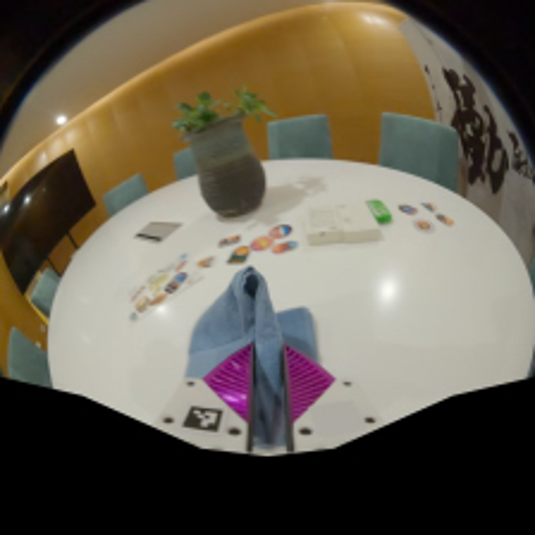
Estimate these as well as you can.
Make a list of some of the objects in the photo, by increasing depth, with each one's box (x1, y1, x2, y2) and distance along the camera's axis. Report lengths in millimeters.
- round colorful sticker: [413, 220, 435, 232], 370 mm
- green leafy plant: [172, 86, 277, 134], 393 mm
- white box: [306, 203, 382, 246], 416 mm
- round colorful sticker: [251, 236, 272, 251], 471 mm
- round colorful sticker: [270, 225, 291, 239], 489 mm
- dark ceramic vase: [184, 115, 265, 217], 505 mm
- gray notebook: [136, 222, 182, 241], 738 mm
- teal chair: [268, 115, 332, 160], 1200 mm
- teal chair: [174, 148, 198, 179], 1570 mm
- teal chair: [103, 174, 148, 217], 1596 mm

